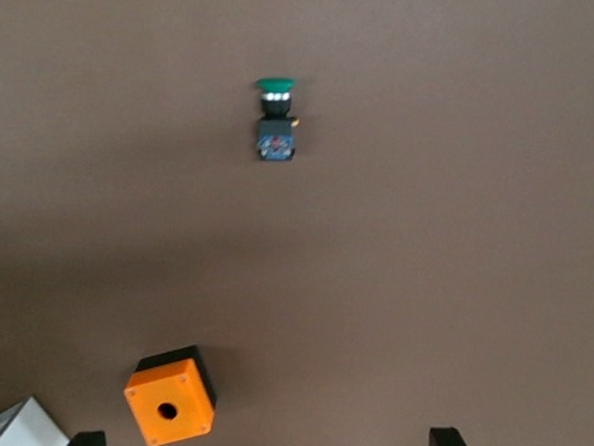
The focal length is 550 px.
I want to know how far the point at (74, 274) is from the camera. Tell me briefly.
Somewhere near 61.1 cm.
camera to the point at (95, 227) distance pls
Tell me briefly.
The depth is 59.7 cm.
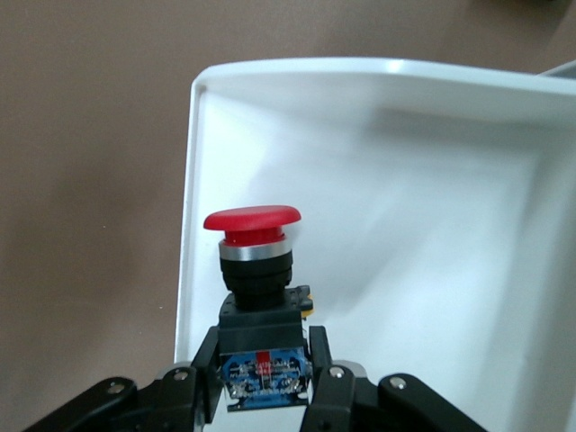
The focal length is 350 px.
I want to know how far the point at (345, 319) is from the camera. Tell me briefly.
Somewhere near 26.3 cm.
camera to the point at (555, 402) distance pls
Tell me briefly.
The depth is 22.2 cm.
